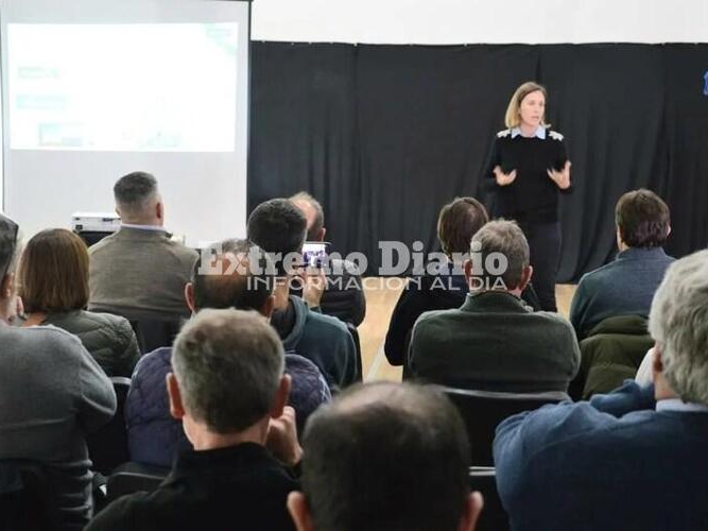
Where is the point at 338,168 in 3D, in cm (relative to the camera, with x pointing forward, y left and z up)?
(793, 15, 93)

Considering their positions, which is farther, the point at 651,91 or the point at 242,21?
the point at 651,91

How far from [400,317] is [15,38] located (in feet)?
11.5

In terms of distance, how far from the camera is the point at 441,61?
25.3 ft

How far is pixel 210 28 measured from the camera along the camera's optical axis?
5140mm

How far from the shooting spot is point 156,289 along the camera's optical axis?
3164 millimetres

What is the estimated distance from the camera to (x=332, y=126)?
25.8 feet

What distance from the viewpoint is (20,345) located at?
1.77m

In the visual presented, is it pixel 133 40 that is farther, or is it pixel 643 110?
pixel 643 110

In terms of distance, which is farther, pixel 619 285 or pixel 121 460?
pixel 619 285

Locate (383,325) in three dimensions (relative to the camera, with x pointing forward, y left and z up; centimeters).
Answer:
(605, -22, -44)

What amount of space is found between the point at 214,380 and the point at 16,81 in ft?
15.0

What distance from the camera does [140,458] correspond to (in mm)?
1769

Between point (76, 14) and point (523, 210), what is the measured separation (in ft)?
9.89

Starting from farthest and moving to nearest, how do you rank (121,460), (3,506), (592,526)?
(121,460) → (3,506) → (592,526)

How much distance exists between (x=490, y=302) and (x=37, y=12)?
404 cm

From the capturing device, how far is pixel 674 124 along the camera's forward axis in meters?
7.56

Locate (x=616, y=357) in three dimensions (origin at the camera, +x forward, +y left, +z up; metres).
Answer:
(2.37, -0.75, -0.26)

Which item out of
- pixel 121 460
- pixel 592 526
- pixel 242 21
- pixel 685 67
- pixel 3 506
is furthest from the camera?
pixel 685 67

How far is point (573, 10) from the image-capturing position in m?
7.57

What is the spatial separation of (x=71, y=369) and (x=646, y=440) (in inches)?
47.2

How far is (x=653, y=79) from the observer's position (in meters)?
7.51

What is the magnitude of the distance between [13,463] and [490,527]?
1.01 meters
